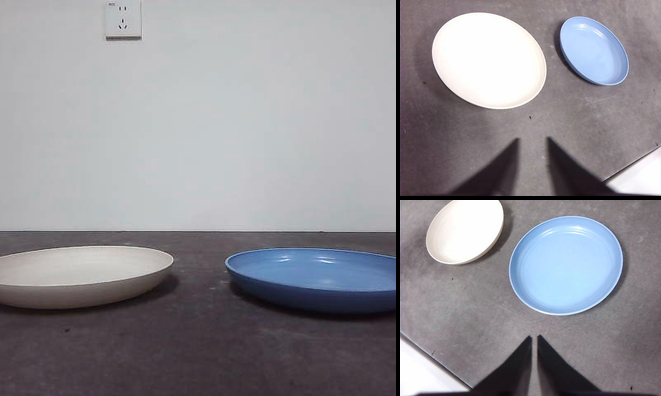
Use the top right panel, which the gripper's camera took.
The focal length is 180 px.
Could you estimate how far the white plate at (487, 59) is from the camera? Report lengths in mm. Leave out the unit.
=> 353
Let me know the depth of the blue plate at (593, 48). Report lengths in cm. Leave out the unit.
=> 49
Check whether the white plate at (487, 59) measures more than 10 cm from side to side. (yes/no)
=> yes
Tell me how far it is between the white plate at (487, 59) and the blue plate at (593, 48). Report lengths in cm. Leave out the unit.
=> 29
